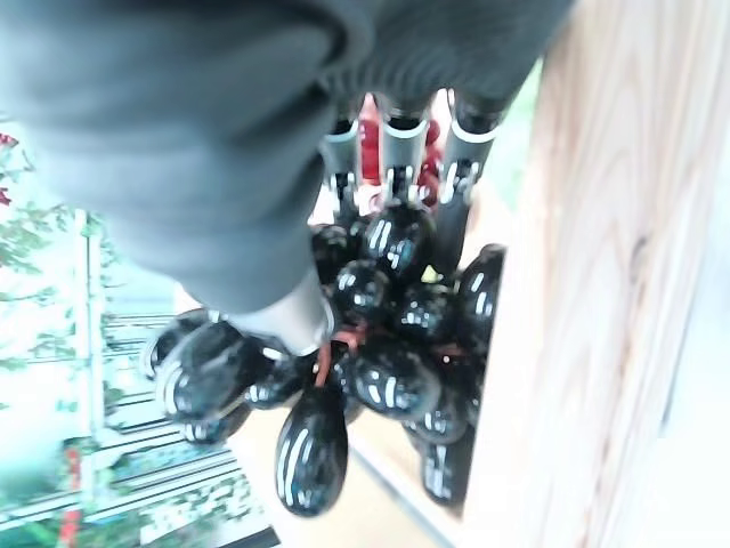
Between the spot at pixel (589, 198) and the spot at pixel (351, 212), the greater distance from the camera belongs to the spot at pixel (351, 212).
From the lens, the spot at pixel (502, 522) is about 4.0 in away.
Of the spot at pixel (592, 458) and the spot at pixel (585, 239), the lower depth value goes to the spot at pixel (585, 239).
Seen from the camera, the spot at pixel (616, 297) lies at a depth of 3.4 in.
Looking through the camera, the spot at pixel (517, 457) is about 3.8 in away.
